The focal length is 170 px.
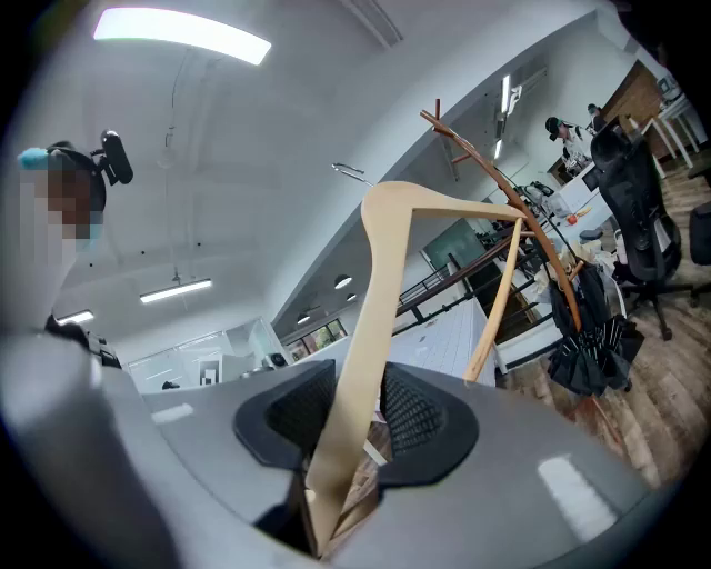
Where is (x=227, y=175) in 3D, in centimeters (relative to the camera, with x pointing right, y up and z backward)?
(-178.8, 143.8, -172.0)

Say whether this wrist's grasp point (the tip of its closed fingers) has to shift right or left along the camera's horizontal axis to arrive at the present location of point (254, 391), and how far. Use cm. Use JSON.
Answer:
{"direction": "left", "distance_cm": 3.9}

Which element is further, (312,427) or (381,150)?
(381,150)

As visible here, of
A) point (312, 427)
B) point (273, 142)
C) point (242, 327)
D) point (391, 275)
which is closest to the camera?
point (312, 427)

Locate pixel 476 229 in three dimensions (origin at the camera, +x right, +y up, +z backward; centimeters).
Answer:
(444.0, 193.1, -547.0)

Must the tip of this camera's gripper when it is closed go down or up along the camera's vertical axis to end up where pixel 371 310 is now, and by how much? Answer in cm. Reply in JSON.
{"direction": "up", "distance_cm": 3.2}

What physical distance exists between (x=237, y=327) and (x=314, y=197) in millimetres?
3293

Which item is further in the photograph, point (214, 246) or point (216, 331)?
point (216, 331)

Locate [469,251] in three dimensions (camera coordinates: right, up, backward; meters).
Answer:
(4.235, 1.102, -5.714)

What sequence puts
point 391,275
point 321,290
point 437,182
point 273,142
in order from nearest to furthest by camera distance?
point 391,275
point 273,142
point 437,182
point 321,290

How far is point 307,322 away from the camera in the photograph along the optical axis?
6.495 m

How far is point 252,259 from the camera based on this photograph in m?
3.457

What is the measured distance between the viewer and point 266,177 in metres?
2.099

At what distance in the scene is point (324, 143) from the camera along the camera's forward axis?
72.30 inches

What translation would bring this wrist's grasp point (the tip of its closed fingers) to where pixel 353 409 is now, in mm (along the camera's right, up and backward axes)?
(4, -31, 13)

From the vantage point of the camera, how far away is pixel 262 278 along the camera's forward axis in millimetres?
3709

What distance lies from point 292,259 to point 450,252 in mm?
5930

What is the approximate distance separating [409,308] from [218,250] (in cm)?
354.6

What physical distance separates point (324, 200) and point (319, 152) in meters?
0.701

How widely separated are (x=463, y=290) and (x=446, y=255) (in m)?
1.799

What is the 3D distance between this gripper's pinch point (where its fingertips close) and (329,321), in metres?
7.092

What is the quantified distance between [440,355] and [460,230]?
6549 millimetres

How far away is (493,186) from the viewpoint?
4.346 m

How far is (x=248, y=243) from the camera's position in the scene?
119.71 inches

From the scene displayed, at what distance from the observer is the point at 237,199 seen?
2140 millimetres

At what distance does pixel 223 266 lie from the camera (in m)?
3.099
